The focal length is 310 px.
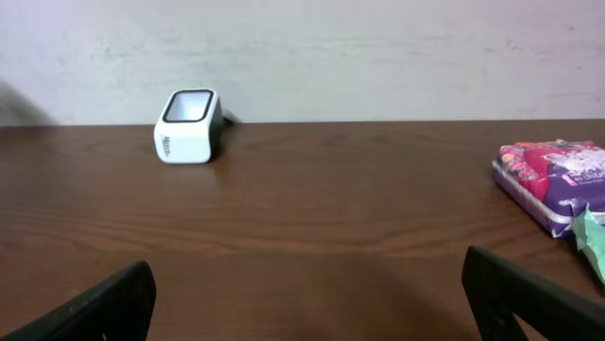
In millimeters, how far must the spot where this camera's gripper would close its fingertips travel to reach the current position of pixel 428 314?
208

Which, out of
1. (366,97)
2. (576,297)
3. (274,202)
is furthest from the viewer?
(366,97)

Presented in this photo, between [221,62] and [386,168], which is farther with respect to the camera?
[221,62]

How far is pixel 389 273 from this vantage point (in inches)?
11.40

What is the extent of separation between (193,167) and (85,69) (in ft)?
1.107

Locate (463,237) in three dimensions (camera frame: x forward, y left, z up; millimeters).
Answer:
(324, -174, -72)

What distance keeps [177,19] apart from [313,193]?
1.301 ft

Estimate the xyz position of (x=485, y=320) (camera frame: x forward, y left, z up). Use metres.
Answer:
(0.084, -0.051, -0.042)

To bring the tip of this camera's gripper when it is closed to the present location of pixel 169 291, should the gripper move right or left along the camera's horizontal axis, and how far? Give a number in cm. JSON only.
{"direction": "left", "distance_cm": 12.1}

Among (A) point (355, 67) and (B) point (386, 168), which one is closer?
(B) point (386, 168)

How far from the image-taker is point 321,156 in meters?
0.489

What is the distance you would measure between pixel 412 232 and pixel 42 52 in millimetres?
729

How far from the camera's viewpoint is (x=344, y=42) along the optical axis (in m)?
0.530

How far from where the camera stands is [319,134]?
1.837ft

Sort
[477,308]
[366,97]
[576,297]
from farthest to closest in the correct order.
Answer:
[366,97] → [477,308] → [576,297]

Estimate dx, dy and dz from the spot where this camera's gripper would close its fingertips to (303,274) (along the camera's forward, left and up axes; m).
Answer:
(0.199, -0.004, -0.066)

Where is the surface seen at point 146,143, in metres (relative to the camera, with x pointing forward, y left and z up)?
(0.563, 0.281, 0.047)

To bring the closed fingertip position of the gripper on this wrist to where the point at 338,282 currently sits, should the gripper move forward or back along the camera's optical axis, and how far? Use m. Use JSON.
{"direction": "forward", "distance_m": 0.188}

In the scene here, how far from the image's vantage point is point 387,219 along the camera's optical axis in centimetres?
35.5

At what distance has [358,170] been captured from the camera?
44.7 cm

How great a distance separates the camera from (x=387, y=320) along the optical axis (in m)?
0.249

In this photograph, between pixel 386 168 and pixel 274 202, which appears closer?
pixel 274 202

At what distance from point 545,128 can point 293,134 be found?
0.449 metres

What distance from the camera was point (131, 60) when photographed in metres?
0.578

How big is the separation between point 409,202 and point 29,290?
16.20 inches

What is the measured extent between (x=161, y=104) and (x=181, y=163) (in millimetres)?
202

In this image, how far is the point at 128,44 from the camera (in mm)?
564
